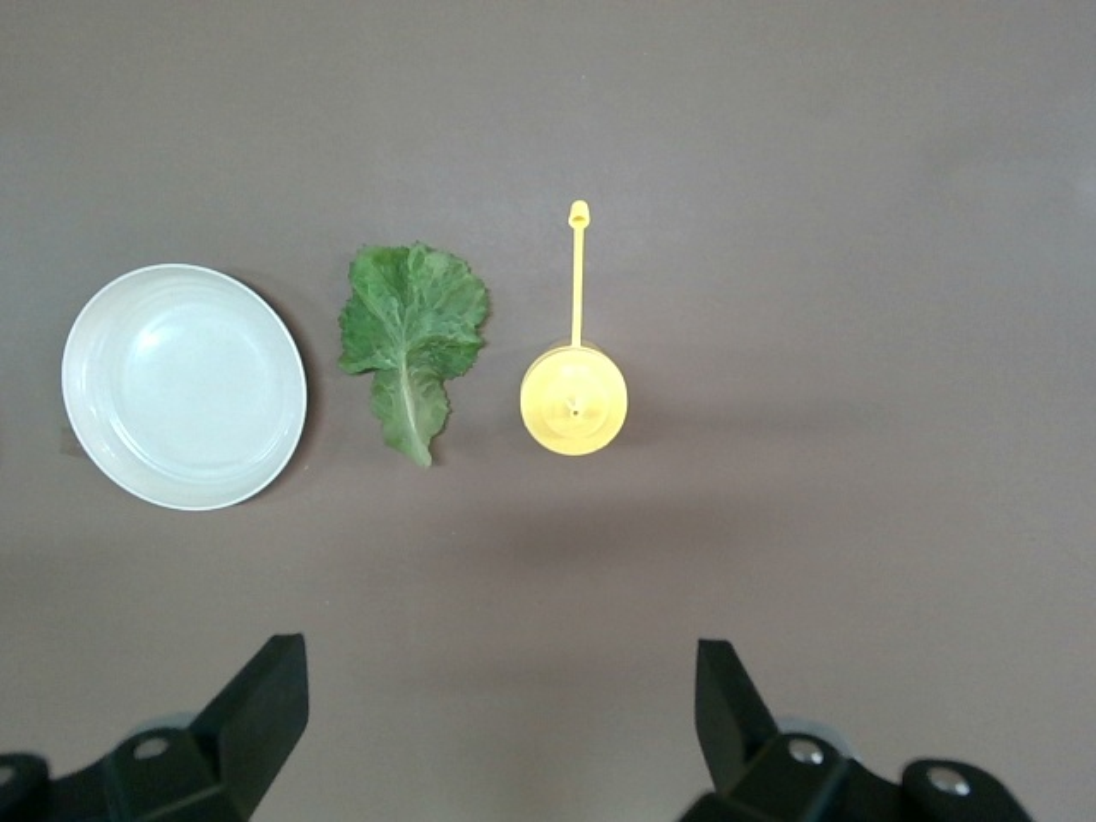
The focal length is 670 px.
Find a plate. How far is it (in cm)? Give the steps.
Location: (184, 389)
Edges: (184, 264), (184, 509)
Apparent span = 509 - 264 = 245 px
True span: about 19.8 cm
Depth = focal length * true span / apparent span = 670 * 19.8 / 245 = 54.1 cm
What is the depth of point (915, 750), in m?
0.582
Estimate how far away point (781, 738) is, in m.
0.110
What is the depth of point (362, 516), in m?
0.563
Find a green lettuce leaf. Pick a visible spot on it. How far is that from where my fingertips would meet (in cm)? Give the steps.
Where the fingertips would meet: pixel (508, 654), depth: about 16.4 cm
Green lettuce leaf: pixel (413, 315), depth: about 52.0 cm
Forward = object depth - fingertip depth = 52.0 - 16.4 = 35.6 cm
Right of the fingertips: about -9.8 cm
Down from the fingertips: about -13.6 cm
Straight-line distance = sqrt(forward^2 + right^2 + down^2) = sqrt(35.6^2 + (-9.8)^2 + (-13.6)^2) = 39.3 cm
